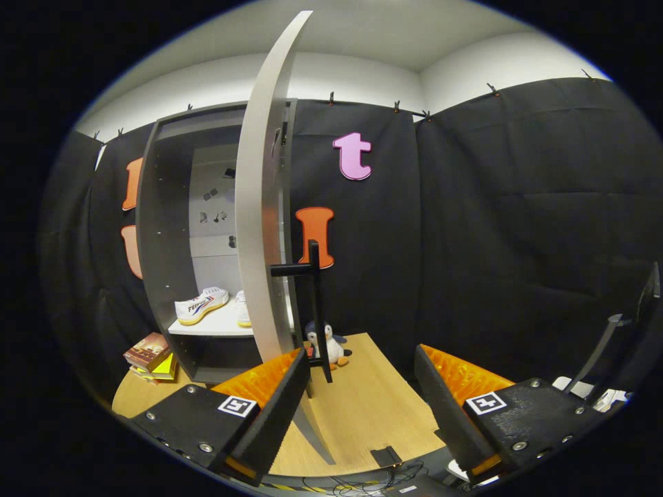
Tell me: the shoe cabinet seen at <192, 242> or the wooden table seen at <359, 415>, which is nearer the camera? The closer one is the wooden table.
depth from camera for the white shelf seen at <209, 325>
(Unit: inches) Looks like 19.2 inches.
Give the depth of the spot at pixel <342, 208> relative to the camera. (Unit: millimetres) The camera is 1051 millimetres from the spot at pixel <342, 208>.
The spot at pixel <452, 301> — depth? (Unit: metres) About 0.961 metres from the camera.
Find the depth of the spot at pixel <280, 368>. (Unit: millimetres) The camera is 116 millimetres from the spot at pixel <280, 368>.
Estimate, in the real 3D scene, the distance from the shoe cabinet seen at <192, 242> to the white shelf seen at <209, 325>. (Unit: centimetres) Straight line: 35.4 centimetres.
